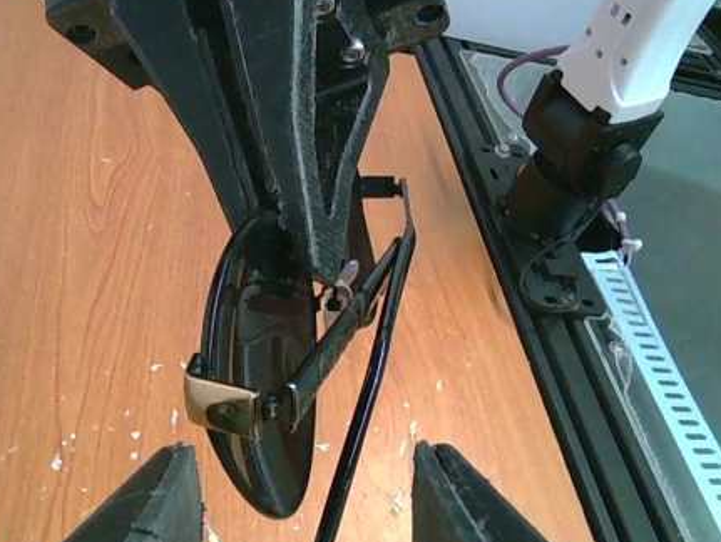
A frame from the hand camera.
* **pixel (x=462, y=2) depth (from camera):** 30.2 inches
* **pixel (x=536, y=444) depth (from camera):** 17.9 inches
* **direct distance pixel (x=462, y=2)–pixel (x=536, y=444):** 20.9 inches
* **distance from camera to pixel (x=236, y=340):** 4.3 inches
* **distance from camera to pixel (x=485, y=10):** 30.8 inches
